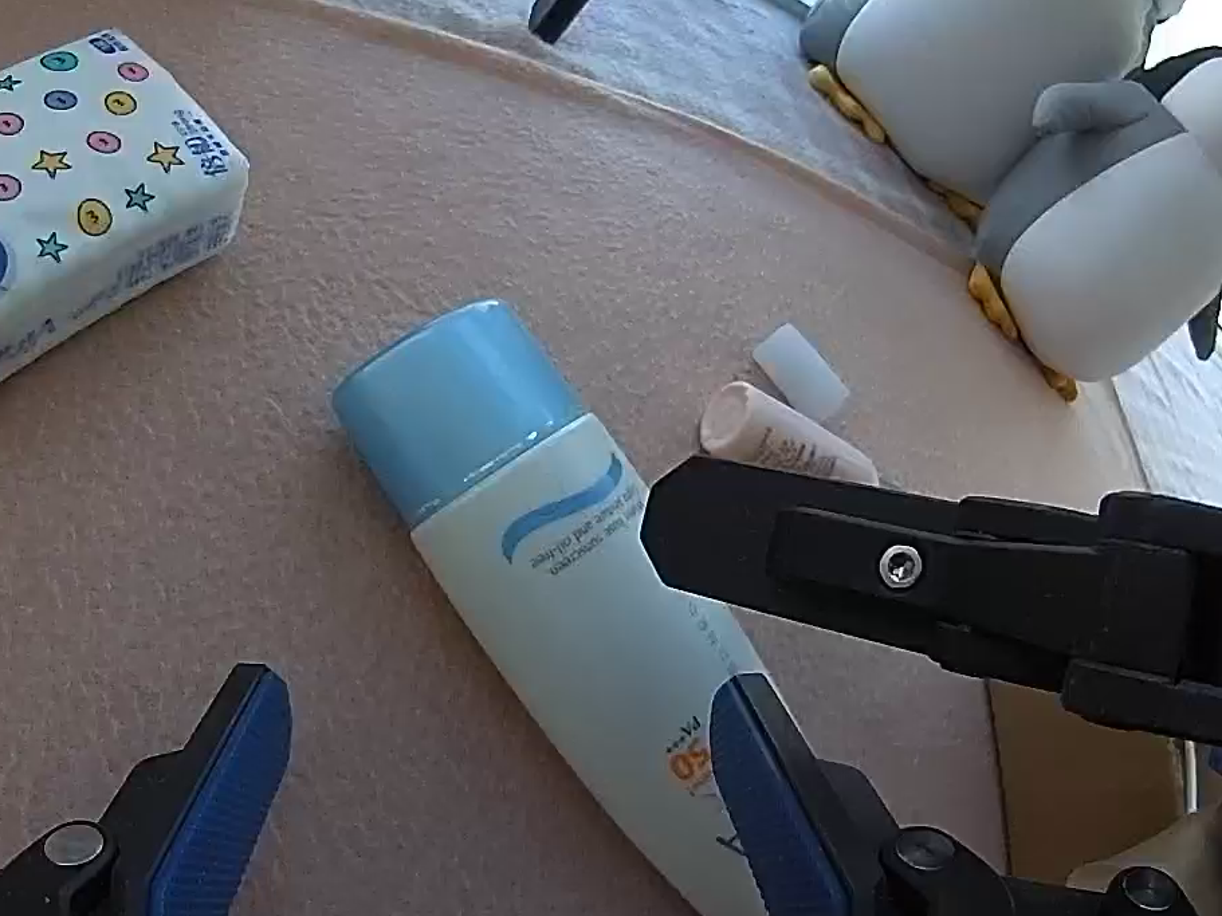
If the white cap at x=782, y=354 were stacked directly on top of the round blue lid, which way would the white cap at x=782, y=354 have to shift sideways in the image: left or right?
left
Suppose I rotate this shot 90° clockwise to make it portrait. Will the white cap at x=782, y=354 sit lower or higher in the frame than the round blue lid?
lower
